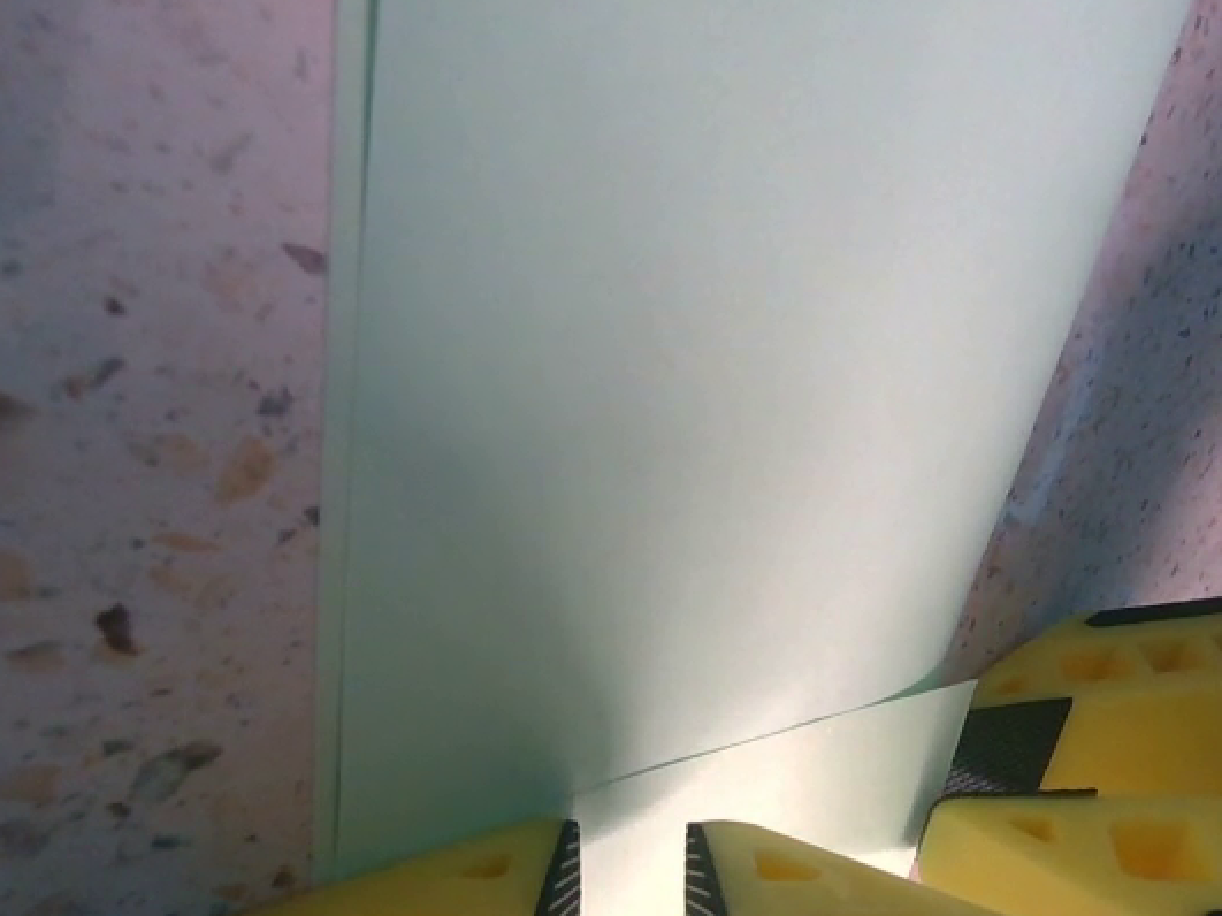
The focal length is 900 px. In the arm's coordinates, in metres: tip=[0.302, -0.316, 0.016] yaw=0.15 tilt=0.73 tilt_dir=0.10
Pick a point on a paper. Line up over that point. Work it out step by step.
Paper: at (845, 783)
Spot straight below the gripper: (597, 829)
Gap right in the image ≈ 0.045 m
Gap up in the image ≈ -0.021 m (as if seen from straight overhead; perspective puts the point's pixel above the landing spot)
Image right, in the arm's axes = (cos(yaw), sin(yaw)) = (cos(0.15), sin(0.15)) = (0.989, 0.149)
Image up, in the arm's axes = (-sin(yaw), cos(yaw)) = (-0.149, 0.989)
Move = gap right · image right + gap up · image up = 0.045 · (0.989, 0.149) + (-0.021) · (-0.149, 0.989) = (0.048, -0.014) m
Target = tip + move = (0.302, -0.316) + (0.048, -0.014) = (0.350, -0.330) m
Distance to move = √(0.048² + (-0.014)²) = 0.050 m
Lined up already (within 0.02 m)? 0.050 ≥ 0.02, so no
